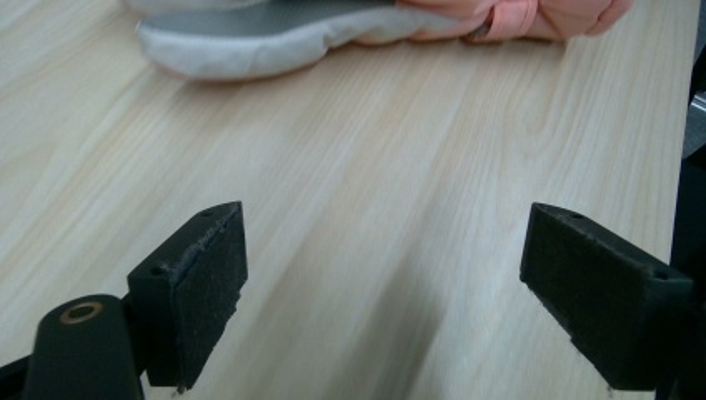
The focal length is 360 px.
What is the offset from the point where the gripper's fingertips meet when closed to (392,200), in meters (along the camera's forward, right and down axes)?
(0.029, 0.006, -0.007)

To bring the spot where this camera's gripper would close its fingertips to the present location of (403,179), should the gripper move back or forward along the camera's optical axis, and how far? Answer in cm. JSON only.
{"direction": "forward", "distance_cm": 3.4}

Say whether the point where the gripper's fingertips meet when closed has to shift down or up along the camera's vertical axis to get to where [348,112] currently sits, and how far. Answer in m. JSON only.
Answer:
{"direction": "up", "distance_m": 0.045}

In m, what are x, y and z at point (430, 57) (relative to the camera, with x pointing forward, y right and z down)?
(0.174, 0.037, -0.069)

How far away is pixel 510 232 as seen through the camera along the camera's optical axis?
144mm

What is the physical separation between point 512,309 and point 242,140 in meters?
0.122

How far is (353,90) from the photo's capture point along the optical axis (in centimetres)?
16.1

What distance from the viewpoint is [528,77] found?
6.95 inches

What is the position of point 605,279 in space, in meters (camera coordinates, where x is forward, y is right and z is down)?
(0.069, 0.048, 0.015)

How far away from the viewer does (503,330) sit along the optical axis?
12.9 centimetres

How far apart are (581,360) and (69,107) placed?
21.6 cm

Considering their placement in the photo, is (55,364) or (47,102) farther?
(47,102)

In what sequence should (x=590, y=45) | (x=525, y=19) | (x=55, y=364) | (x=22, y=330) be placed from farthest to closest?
(x=590, y=45)
(x=525, y=19)
(x=22, y=330)
(x=55, y=364)

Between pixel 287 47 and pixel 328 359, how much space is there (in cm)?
11.8

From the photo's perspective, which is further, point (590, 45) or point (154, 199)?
point (590, 45)

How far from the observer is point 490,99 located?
16.9 cm

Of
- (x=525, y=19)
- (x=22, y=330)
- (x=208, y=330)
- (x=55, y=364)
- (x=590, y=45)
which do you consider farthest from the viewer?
(x=590, y=45)

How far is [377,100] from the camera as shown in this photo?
0.160 meters

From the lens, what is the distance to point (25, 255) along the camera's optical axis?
0.119m

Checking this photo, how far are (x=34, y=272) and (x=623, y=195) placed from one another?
0.228 meters

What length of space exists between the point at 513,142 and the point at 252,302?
128mm

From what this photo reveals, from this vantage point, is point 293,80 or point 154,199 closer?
point 154,199

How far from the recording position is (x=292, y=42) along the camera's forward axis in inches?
5.69

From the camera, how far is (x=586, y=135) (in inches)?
6.58

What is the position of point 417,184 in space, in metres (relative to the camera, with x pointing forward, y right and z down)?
(0.147, 0.026, -0.007)

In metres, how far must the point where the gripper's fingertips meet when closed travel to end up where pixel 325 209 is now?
0.032

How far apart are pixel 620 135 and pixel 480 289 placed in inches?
4.24
